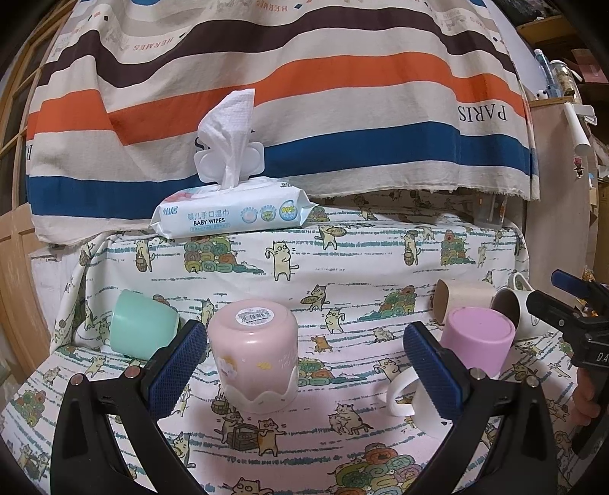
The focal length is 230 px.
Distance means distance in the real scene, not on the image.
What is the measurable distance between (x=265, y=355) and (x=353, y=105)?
36.9 centimetres

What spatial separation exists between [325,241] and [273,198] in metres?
0.09

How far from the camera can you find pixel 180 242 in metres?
0.28

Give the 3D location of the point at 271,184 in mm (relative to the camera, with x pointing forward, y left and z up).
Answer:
(299, 43, 93)

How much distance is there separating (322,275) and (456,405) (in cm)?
26.1

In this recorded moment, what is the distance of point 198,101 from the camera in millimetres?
272

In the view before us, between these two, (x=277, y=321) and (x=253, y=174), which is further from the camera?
(x=253, y=174)

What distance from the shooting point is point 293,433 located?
0.16m

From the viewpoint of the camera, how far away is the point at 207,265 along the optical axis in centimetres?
29.7

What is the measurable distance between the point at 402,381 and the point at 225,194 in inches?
11.25

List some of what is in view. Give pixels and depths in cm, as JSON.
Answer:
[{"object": "pale pink cup", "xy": [253, 358], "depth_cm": 17.0}, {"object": "hanging striped cloth", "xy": [305, 95], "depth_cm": 31.1}, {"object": "lilac cup", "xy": [478, 343], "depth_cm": 11.7}, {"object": "mint cup", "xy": [143, 324], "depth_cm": 23.5}]

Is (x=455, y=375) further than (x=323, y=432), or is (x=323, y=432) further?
(x=323, y=432)

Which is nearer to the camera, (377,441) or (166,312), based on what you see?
(377,441)

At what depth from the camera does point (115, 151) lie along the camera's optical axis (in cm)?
23.6

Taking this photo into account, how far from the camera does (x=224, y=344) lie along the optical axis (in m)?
0.17

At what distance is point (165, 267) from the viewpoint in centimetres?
28.6

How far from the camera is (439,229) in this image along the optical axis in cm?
35.2

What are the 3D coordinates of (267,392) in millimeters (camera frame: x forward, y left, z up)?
(180, 32, -122)
